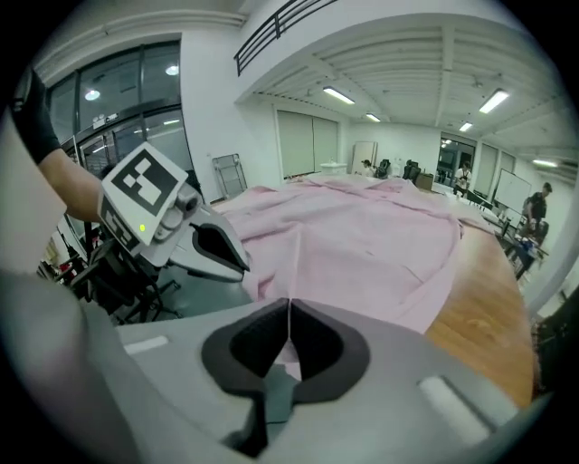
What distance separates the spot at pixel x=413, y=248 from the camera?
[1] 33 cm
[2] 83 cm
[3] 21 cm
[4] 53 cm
[3]
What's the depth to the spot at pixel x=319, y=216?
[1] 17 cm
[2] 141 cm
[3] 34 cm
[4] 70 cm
[3]
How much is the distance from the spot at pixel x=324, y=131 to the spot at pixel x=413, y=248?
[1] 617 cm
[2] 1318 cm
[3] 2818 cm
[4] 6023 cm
[1]
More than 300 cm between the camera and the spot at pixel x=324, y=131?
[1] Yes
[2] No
[1]
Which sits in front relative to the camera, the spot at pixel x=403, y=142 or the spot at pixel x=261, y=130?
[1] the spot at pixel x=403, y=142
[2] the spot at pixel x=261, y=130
[2]
